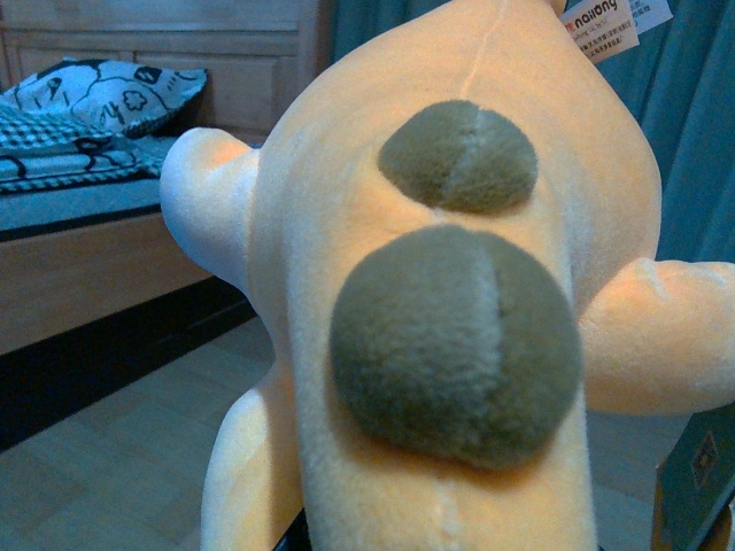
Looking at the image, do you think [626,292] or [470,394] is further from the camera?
[626,292]

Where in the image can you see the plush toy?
(346, 172)

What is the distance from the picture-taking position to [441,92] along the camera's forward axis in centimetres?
9.2

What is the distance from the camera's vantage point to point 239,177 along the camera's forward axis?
0.386 feet

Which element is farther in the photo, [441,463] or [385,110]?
[385,110]

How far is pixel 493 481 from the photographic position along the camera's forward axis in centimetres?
6.0

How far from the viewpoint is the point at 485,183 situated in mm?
62

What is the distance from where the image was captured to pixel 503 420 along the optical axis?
5.7 centimetres

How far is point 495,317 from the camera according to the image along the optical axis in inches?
2.36

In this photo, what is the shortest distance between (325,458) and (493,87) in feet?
0.266

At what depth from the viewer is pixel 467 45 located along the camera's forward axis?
0.361ft

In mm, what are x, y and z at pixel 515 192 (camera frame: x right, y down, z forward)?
(21, -13, 64)

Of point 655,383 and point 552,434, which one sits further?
point 655,383

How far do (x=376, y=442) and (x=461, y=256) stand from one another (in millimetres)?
28

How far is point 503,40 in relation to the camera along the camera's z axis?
0.113 m

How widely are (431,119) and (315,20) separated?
1.117m

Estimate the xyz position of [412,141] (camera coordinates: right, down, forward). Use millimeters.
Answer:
(6, -20, 65)
